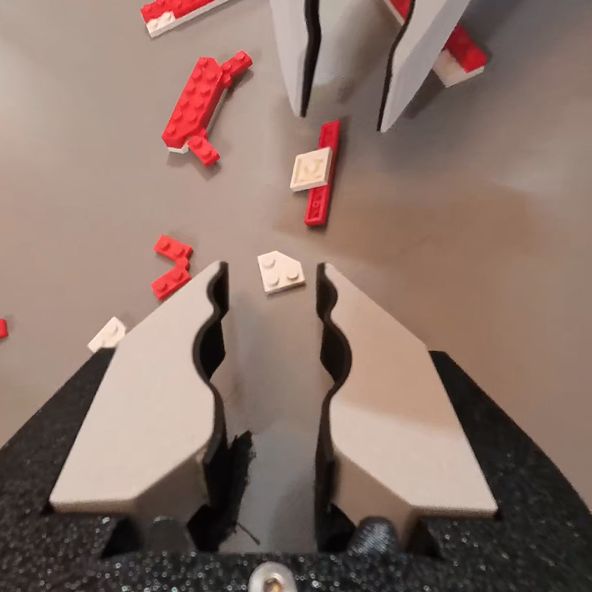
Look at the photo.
Question: Compare the depth of the surface at (163, 353) and the surface at (42, 67). Which is farther?
Answer: The surface at (42, 67).

Question: Compare the depth of the surface at (574, 395) and the surface at (574, 127). Which is farther?
Answer: The surface at (574, 127).

Question: Compare the depth of the surface at (282, 102) and the surface at (296, 477). Which is farther?
Answer: The surface at (282, 102).

Question: What's the z-distance of the surface at (467, 261) from the camera?
Answer: About 153 mm.

